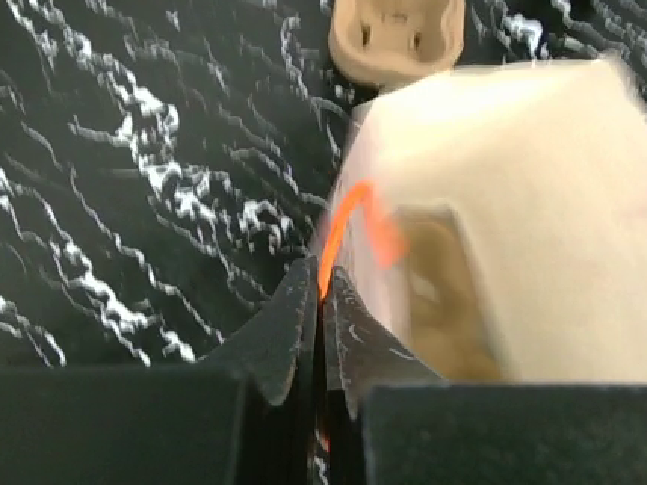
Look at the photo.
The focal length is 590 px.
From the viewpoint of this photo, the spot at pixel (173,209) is 48.5 cm away.
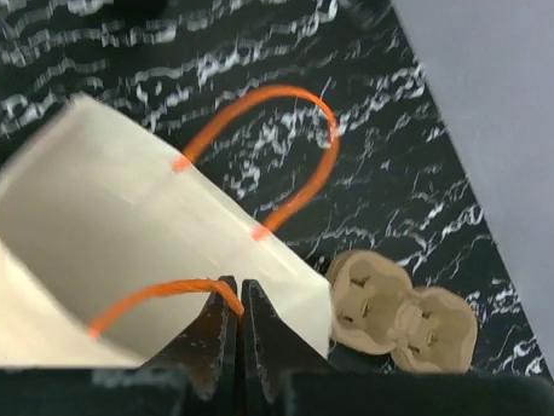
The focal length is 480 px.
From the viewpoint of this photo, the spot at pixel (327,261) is 58.9 cm away.
